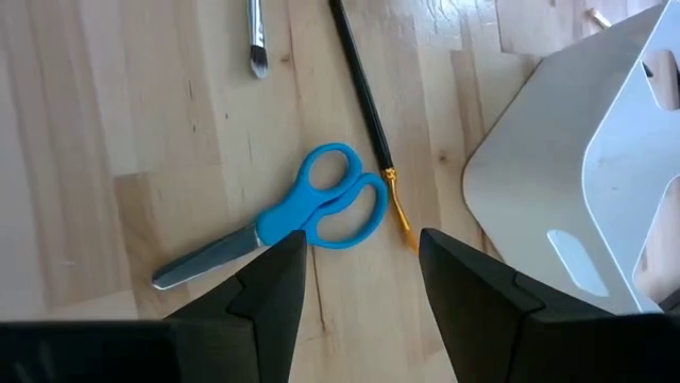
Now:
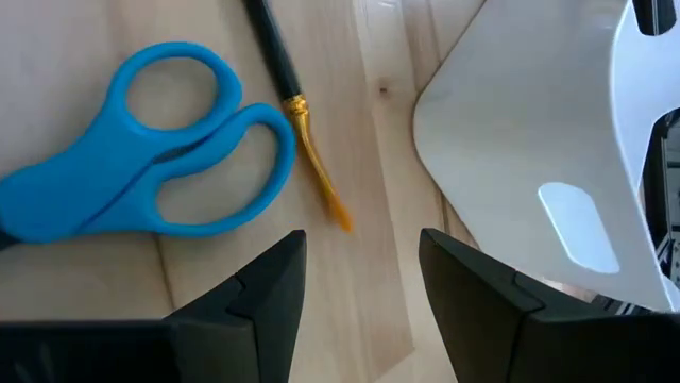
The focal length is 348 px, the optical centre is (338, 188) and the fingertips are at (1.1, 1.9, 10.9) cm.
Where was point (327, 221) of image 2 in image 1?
[402, 244]
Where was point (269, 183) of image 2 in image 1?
[371, 220]
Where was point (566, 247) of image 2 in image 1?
[571, 275]
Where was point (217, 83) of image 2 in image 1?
[348, 162]
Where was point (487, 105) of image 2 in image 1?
[513, 177]
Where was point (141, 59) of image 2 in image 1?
[315, 154]
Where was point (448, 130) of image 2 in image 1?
[487, 189]
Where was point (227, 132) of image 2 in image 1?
[352, 190]
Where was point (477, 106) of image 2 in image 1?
[507, 177]
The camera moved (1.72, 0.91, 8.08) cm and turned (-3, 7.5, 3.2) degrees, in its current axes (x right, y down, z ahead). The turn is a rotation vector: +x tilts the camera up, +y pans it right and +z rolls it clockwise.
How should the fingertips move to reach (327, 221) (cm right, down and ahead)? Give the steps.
Match in image 1: (402, 244)
Lens distortion: small
Without the rotation = (402, 244) rotated by (3, -7.5, -3.2) degrees = (358, 222)
Parallax in x = 358 - 327 = 31 px
Pixels from centre = 358 - 338 = 20 px
Depth = (focal length * move right - pixels from centre * move ahead) / parallax = (348 * 1.72 - 20 * 8.08) / 31 = (598.56 - 161.6) / 31 = 436.96 / 31 = 14.1 cm
Right of the camera = (x - centre x) * depth / focal length = (327 - 338) * 14.1 / 348 = -0.4 cm
Down from the camera = (y - centre y) * depth / focal length = (221 - 188) * 14.1 / 348 = 1.3 cm
From the fingertips = (right, down, depth) - fingertips = (-0.4, 1.3, 14.1) - (1.1, 1.9, 10.9) = (-1.5, -0.6, 3.2) cm
Between the fingers? no
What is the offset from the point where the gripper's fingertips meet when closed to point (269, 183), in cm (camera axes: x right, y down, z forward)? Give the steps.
Match in image 1: (371, 220)
Lens distortion: small
Without the rotation = (371, 220) rotated by (3, -7.5, -3.2) degrees = (327, 201)
Parallax in x = 327 - 269 = 58 px
Pixels from centre = 327 - 338 = -11 px
Depth = (focal length * move right - pixels from centre * move ahead) / parallax = (348 * 1.72 - (-11) * 8.08) / 58 = (598.56 - (-88.88)) / 58 = 687.44 / 58 = 11.9 cm
Right of the camera = (x - centre x) * depth / focal length = (269 - 338) * 11.9 / 348 = -2.4 cm
Down from the camera = (y - centre y) * depth / focal length = (183 - 188) * 11.9 / 348 = -0.2 cm
From the fingertips = (right, down, depth) - fingertips = (-2.4, -0.2, 11.9) - (1.1, 1.9, 10.9) = (-3.5, -2.1, 1.0) cm
Between the fingers? no
